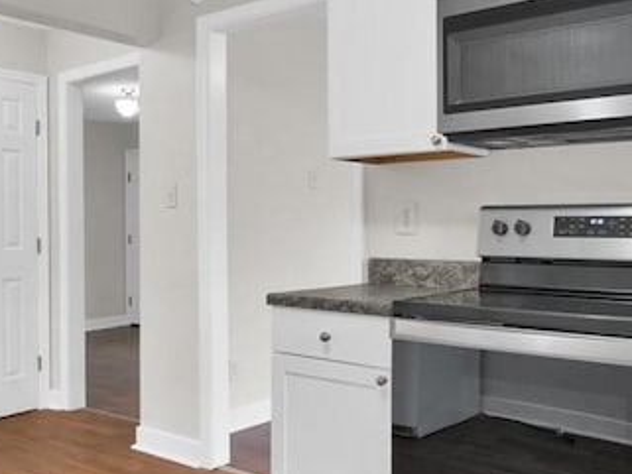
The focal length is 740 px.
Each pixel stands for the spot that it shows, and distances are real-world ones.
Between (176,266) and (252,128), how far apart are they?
3.44 feet

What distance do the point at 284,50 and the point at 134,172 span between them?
15.8 ft

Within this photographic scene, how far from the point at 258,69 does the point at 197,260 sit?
4.49ft

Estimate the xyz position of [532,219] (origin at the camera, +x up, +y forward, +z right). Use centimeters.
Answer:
(5, 243, 68)

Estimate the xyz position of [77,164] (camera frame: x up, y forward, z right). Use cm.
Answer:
(47, 465, -153)

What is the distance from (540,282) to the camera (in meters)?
2.40

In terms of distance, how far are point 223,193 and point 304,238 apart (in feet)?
3.57

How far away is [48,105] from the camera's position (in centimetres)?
467

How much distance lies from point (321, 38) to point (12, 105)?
6.41ft

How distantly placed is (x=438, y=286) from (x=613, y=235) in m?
0.64

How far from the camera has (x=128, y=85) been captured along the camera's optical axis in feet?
20.8

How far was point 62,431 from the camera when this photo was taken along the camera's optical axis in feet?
13.6

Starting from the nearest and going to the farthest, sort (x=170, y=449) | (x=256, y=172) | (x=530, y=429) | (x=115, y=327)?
(x=530, y=429)
(x=170, y=449)
(x=256, y=172)
(x=115, y=327)

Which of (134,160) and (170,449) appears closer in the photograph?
(170,449)

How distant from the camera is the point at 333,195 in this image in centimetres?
453

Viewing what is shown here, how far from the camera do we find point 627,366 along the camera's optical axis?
1778 millimetres

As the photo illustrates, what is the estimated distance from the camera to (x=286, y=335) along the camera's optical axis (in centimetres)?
243

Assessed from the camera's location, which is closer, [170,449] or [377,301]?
[377,301]

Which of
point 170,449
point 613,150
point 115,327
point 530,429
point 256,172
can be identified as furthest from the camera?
point 115,327

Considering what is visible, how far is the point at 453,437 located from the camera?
2.06 meters

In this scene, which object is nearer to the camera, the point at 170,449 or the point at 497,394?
the point at 497,394

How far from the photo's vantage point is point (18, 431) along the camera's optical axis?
13.6ft

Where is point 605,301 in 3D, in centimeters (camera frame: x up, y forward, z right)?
(-18, 216, 81)
